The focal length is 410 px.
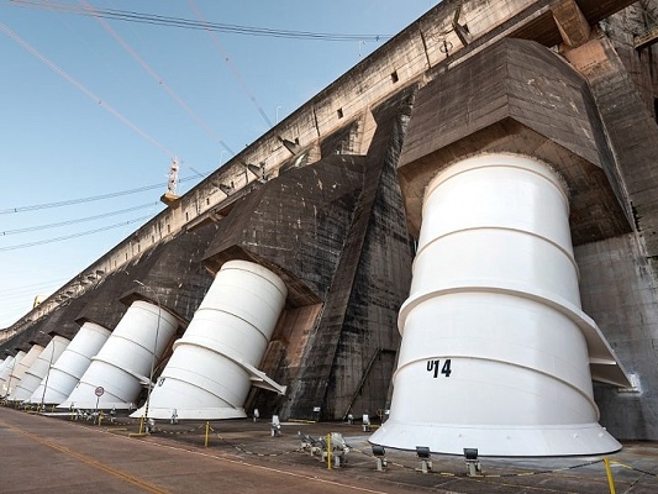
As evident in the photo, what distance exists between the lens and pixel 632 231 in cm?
1411

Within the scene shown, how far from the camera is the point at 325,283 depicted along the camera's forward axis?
72.8ft

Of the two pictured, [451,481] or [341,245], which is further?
[341,245]

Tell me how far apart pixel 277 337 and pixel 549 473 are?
56.7ft

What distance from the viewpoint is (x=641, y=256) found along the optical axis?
44.9ft

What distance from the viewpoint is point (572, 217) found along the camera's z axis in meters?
14.4

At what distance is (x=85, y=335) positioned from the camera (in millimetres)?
35638

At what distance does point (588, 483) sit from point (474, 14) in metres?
24.7

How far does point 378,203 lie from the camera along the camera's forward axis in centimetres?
2248

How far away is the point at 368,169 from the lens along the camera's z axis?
2491 cm

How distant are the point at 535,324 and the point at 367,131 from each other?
74.1ft

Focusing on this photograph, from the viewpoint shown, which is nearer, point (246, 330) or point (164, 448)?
point (164, 448)

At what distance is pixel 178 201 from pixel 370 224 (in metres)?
33.6

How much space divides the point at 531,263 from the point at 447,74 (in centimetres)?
836

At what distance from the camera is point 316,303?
22116mm

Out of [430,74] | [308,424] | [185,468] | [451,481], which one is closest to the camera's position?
[451,481]

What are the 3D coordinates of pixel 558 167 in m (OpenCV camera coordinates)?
(6.95, -2.41, 12.54)

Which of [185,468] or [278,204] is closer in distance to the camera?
[185,468]

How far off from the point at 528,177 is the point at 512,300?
4.18 meters

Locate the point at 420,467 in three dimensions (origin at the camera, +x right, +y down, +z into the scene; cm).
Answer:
(179, 432, 806)

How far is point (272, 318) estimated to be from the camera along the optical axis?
2155 cm

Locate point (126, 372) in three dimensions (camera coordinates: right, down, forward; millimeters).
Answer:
(-13901, 8594, 27788)

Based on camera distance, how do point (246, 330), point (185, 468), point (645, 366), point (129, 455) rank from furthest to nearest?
point (246, 330) > point (645, 366) > point (129, 455) > point (185, 468)
